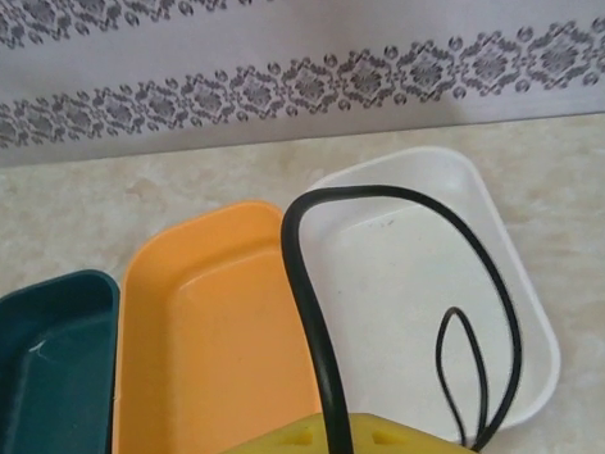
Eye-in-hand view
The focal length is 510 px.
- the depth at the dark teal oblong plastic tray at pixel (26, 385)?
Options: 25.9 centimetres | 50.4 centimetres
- 50.4 centimetres
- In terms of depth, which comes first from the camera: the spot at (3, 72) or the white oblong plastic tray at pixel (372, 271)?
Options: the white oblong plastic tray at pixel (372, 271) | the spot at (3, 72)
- the white oblong plastic tray at pixel (372, 271)
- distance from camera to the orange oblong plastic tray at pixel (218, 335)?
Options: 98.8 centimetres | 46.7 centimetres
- 46.7 centimetres
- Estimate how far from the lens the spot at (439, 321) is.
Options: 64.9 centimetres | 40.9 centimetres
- 40.9 centimetres
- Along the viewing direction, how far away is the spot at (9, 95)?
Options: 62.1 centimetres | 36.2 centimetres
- 62.1 centimetres
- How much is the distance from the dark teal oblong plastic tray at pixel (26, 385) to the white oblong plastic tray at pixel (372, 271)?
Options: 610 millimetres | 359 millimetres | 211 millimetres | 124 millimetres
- 359 millimetres
